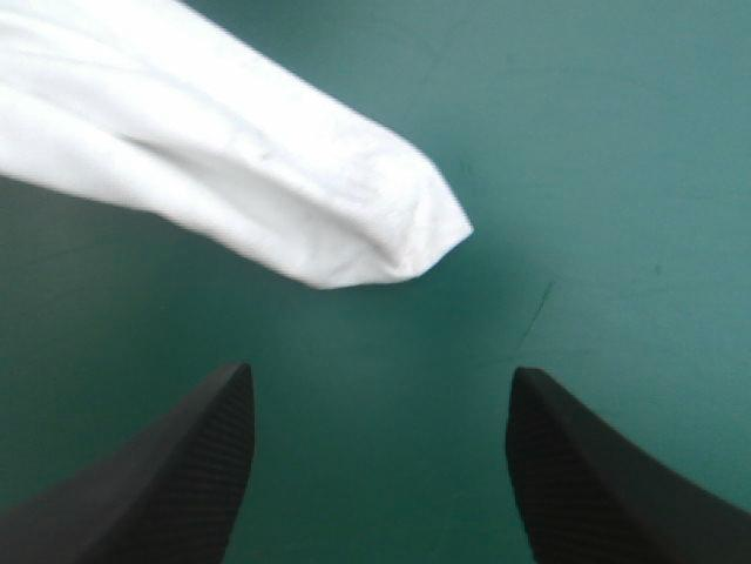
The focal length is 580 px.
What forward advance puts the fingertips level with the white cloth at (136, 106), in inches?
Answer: 4.3 inches or so.
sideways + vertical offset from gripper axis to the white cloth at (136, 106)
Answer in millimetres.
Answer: You'd move 86 millimetres left and 49 millimetres up.
